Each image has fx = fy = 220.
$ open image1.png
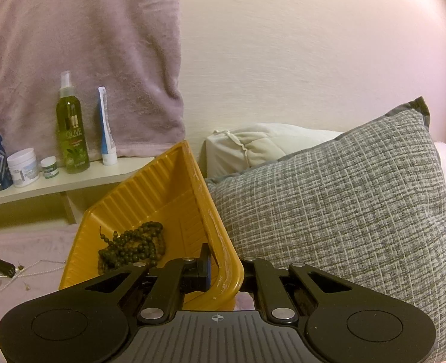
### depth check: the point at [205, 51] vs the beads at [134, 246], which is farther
The point at [205, 51].

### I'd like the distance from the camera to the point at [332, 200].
24 centimeters.

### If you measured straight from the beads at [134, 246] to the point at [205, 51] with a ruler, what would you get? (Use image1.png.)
38 centimeters.

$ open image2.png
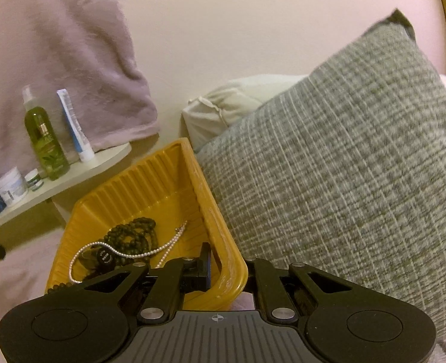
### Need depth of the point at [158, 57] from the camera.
37 centimeters.

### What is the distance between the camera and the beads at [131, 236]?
26 centimeters.

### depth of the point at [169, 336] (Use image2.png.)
4 centimeters.

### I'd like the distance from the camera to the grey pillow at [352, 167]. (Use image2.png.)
17 centimeters.

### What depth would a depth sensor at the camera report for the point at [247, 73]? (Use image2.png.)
45 centimeters.

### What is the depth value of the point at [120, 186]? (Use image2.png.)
30 centimeters.

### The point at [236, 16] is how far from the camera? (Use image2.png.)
38 centimeters.

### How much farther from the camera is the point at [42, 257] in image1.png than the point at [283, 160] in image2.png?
5 centimeters.

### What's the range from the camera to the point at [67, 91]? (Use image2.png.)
30 centimeters.

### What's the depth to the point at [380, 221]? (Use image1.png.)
19 centimeters.

